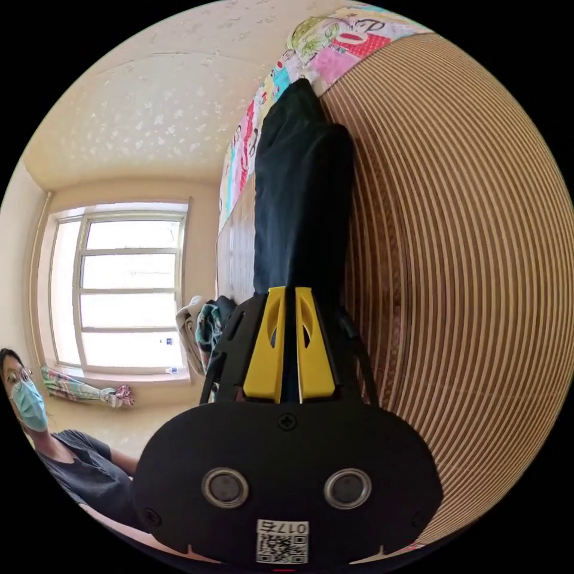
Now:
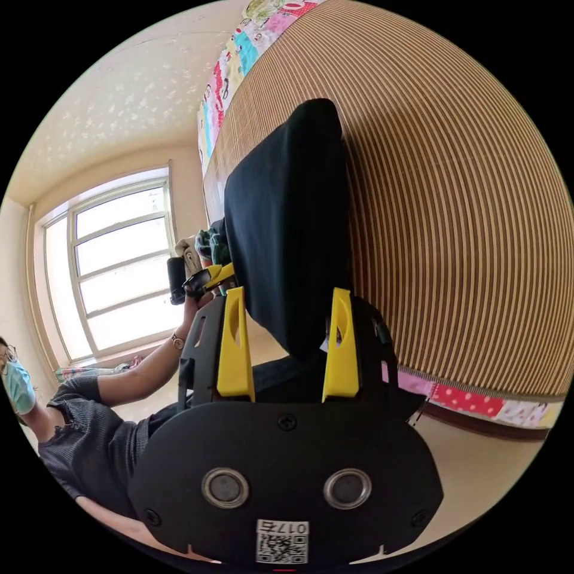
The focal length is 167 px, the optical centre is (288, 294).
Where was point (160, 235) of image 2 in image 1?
[168, 271]
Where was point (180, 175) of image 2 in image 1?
[198, 216]
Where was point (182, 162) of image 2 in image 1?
[202, 203]
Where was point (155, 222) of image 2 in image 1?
[166, 257]
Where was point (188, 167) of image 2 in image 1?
[207, 209]
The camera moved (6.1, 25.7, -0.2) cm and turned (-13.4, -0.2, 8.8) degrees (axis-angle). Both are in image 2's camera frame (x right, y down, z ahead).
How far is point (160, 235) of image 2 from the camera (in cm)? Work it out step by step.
In image 1: (168, 271)
Lens distortion: too large to triangulate
Depth ≈ 142.0 cm
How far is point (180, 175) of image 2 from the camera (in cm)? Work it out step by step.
In image 1: (198, 216)
Lens distortion: too large to triangulate
Depth ≈ 121.7 cm
